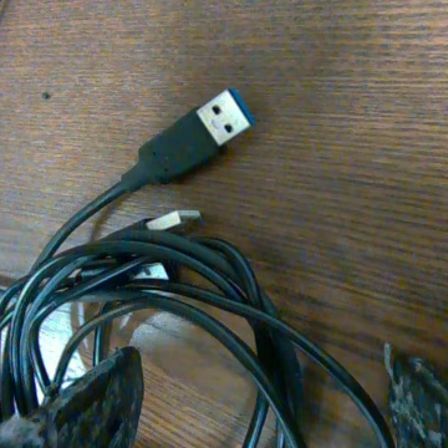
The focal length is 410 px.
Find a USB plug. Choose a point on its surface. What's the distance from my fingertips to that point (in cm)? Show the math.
Where the fingertips would meet: pixel (269, 370), depth ≈ 9.5 cm
USB plug: pixel (183, 147), depth ≈ 12.3 cm
Forward = object depth - fingertip depth = 12.3 - 9.5 = 2.8 cm
Right of the fingertips ≈ -2.6 cm
Down from the fingertips ≈ -5.8 cm
Distance = sqrt(forward^2 + right^2 + down^2) = sqrt(2.8^2 + (-2.6)^2 + (-5.8)^2) = 6.9 cm
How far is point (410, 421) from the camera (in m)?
0.082
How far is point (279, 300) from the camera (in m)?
0.115
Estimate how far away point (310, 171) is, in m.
0.112
